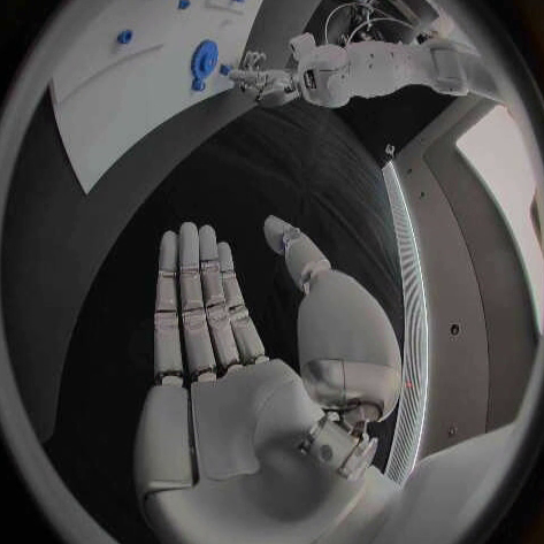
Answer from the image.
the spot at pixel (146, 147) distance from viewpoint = 18.3 cm.
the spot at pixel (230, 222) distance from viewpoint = 65.5 cm.
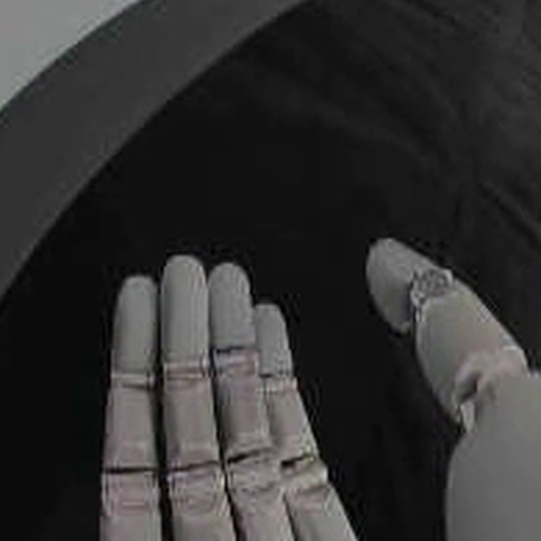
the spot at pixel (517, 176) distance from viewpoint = 94.1 cm.
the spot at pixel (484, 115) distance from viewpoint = 102.1 cm.
